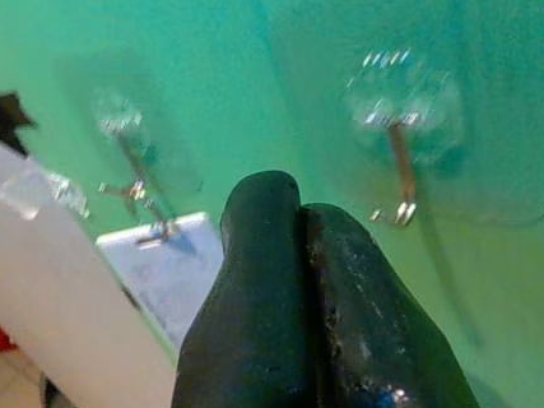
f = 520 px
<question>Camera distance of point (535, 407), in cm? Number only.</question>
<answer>15.8</answer>
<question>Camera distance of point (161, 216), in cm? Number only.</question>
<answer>20.2</answer>
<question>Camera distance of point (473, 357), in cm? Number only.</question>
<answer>15.7</answer>
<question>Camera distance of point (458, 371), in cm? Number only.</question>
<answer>6.9</answer>
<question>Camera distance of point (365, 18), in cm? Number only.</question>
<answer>10.0</answer>
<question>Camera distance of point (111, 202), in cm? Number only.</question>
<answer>22.7</answer>
